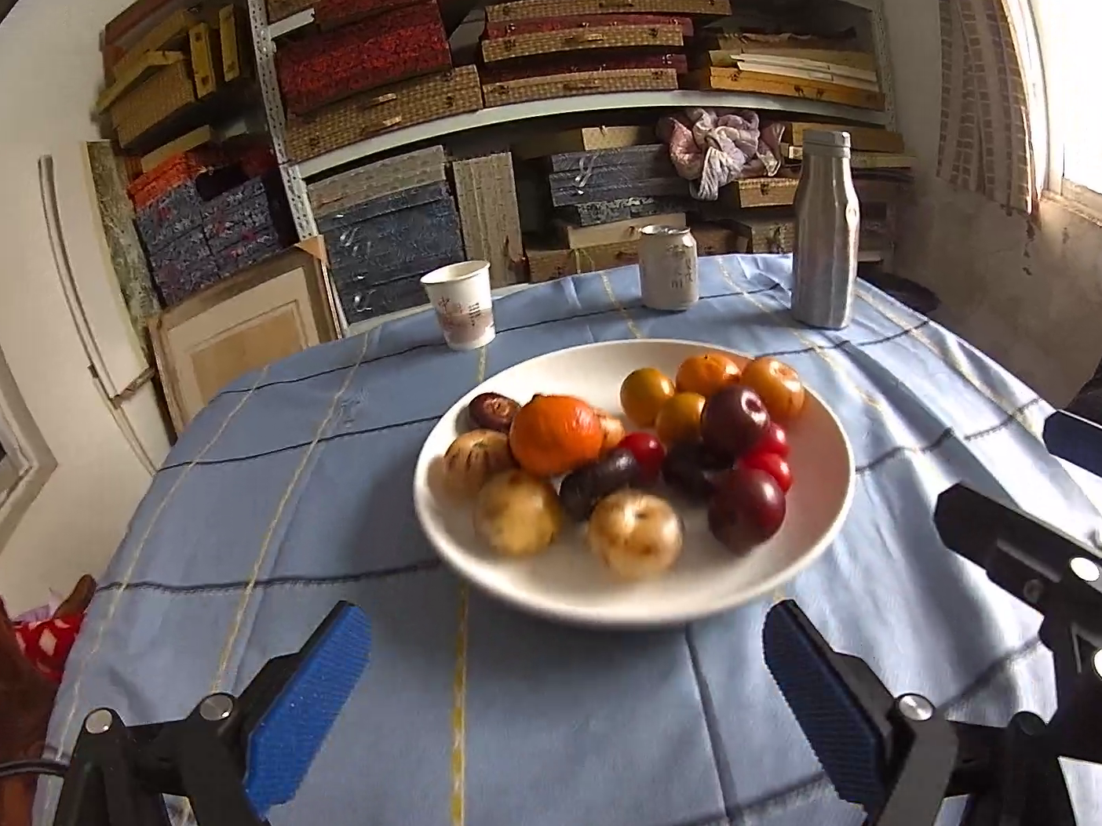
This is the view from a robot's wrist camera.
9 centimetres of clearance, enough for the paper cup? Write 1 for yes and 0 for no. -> 1
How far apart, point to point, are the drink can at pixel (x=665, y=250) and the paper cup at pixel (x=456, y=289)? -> I get 21.9 centimetres.
